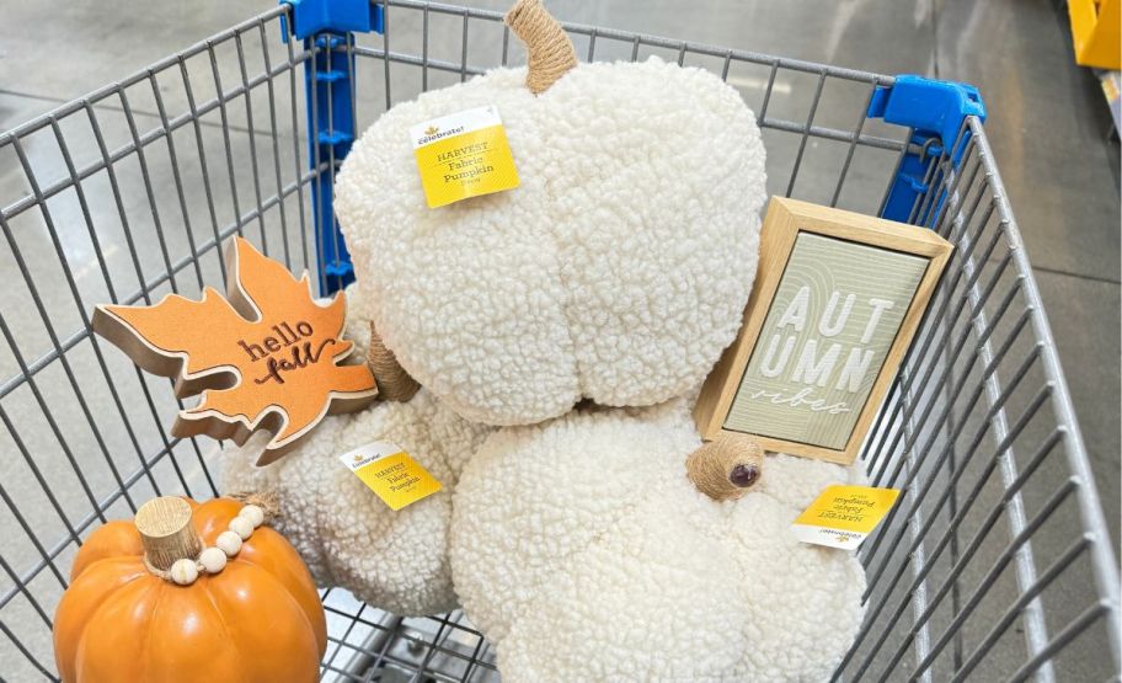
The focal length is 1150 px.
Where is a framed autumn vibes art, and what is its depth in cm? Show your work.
Location: (822, 329)
Edge pixels: (758, 439), (886, 220)
Span in pixels = √((886 - 758)² + (439 - 220)²) = 254 px
True span ≈ 16.7 cm
Depth = focal length × true span / span in pixels = 1150 × 16.7 / 254 = 75.6 cm
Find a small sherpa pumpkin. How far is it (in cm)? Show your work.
Location: (359, 513)
Edge pixels: (231, 444), (445, 545)
Span in pixels = √((445 - 231)² + (545 - 444)²) = 237 px
True span ≈ 16.9 cm
Depth = focal length × true span / span in pixels = 1150 × 16.9 / 237 = 82.0 cm
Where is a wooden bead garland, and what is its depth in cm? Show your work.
Location: (190, 540)
Edge pixels: (144, 545), (270, 516)
Span in pixels = √((270 - 144)² + (545 - 516)²) = 129 px
True span ≈ 8.1 cm
Depth = focal length × true span / span in pixels = 1150 × 8.1 / 129 = 72.2 cm
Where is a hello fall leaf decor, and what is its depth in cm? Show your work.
Location: (246, 353)
Edge pixels: (94, 314), (374, 385)
Span in pixels = √((374 - 94)² + (385 - 314)²) = 289 px
True span ≈ 20.0 cm
Depth = focal length × true span / span in pixels = 1150 × 20.0 / 289 = 79.6 cm
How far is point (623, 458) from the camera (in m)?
0.750
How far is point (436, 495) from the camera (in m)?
0.816
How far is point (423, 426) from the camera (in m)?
0.838
